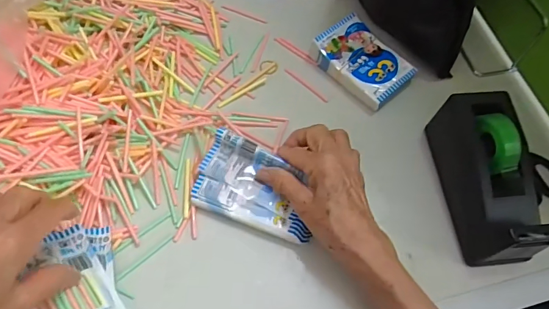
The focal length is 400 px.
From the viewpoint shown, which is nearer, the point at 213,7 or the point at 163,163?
the point at 163,163

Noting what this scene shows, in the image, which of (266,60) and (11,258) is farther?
(266,60)

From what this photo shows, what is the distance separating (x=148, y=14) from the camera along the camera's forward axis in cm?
46.4

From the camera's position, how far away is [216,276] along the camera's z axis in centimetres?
36.7

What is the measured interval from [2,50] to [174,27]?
0.594ft

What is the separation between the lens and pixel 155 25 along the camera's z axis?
1.493ft

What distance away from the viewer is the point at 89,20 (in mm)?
427

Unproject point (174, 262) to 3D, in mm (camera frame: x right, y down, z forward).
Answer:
(-91, 98, 366)

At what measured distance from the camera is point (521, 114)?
461 millimetres

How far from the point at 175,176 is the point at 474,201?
28.2cm

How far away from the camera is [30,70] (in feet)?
1.259

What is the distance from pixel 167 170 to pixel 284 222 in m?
0.130

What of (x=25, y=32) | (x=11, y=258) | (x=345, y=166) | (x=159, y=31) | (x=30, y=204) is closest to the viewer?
(x=11, y=258)

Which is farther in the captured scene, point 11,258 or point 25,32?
point 25,32

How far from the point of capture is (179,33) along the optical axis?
47.5cm

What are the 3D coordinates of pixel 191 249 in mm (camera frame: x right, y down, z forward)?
(-76, 87, 371)

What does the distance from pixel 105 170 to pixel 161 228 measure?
7.6 cm

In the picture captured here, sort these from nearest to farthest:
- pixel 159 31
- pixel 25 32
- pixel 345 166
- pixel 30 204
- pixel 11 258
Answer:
1. pixel 11 258
2. pixel 30 204
3. pixel 345 166
4. pixel 25 32
5. pixel 159 31

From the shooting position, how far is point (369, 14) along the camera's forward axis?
504mm

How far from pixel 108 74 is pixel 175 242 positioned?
0.184 m

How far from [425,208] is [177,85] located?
11.79 inches

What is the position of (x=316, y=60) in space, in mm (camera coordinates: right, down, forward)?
(49, -110, 467)

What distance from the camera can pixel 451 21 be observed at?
420mm
